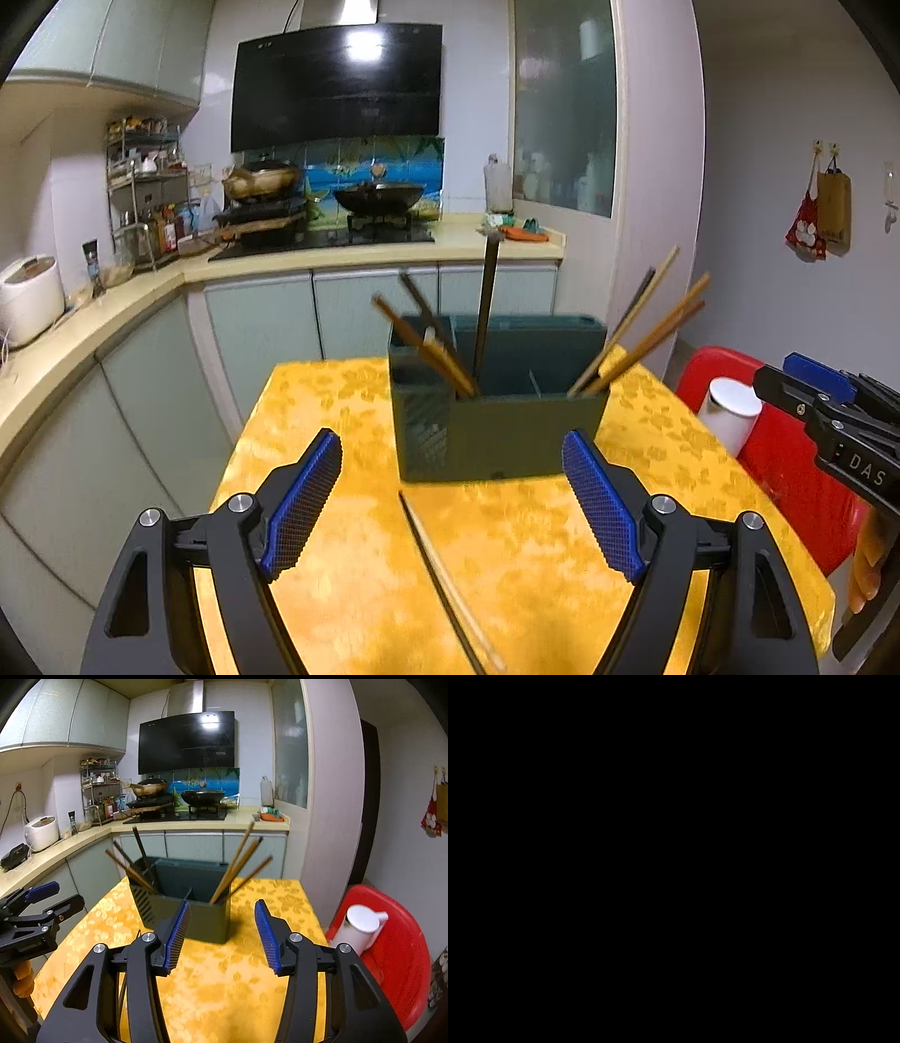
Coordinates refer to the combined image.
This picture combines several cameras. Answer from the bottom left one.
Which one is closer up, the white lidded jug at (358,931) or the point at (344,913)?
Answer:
The white lidded jug at (358,931)
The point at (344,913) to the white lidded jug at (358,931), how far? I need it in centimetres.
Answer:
24.8 centimetres
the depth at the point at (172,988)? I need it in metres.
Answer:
0.240 metres
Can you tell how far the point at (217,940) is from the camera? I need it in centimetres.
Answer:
33.6 centimetres
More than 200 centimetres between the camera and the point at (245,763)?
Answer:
No
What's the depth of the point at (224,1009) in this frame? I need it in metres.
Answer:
0.206 metres
